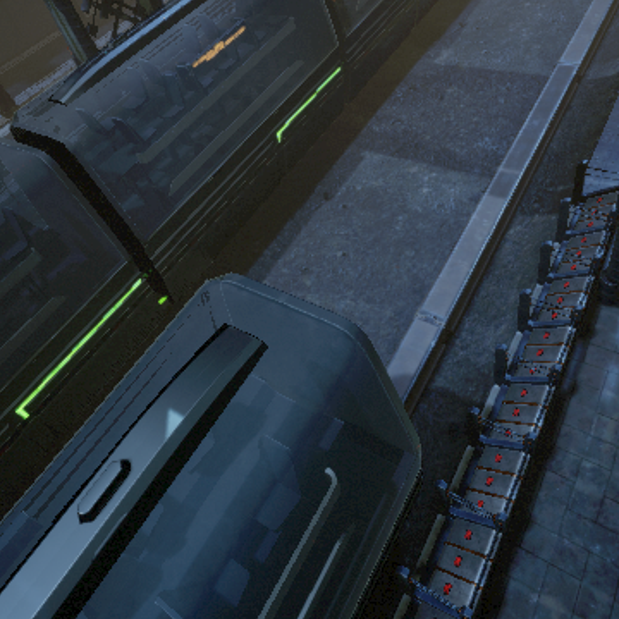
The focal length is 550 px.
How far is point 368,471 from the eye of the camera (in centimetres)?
831

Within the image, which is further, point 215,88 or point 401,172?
point 401,172

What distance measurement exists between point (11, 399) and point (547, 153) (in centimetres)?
1384

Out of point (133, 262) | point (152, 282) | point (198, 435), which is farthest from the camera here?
point (152, 282)

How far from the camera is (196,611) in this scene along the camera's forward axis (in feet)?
17.6

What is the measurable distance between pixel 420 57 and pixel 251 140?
9.43m

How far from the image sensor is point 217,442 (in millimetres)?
6671

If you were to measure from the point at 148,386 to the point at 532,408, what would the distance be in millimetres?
8275

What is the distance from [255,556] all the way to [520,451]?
14.9ft

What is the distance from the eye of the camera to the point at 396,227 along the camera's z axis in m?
14.3

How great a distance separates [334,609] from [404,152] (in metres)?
12.4

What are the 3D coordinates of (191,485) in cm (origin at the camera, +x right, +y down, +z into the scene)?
(-135, 194, 674)

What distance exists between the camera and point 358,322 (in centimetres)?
1285

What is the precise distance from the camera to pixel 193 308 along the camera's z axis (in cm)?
1419

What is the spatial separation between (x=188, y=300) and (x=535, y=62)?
13.5 m

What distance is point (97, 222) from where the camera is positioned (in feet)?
33.5

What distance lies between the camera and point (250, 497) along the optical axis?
20.3 ft

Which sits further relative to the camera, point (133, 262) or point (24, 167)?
point (133, 262)

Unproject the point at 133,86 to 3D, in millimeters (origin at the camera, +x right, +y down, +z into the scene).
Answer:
(-4032, -5110, 11888)

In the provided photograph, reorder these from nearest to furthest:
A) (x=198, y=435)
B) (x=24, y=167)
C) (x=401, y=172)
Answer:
(x=198, y=435), (x=24, y=167), (x=401, y=172)

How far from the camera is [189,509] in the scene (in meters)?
6.70

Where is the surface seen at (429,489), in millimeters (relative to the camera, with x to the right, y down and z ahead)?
(2041, 2952, 10055)

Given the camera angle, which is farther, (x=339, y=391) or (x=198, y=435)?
(x=339, y=391)
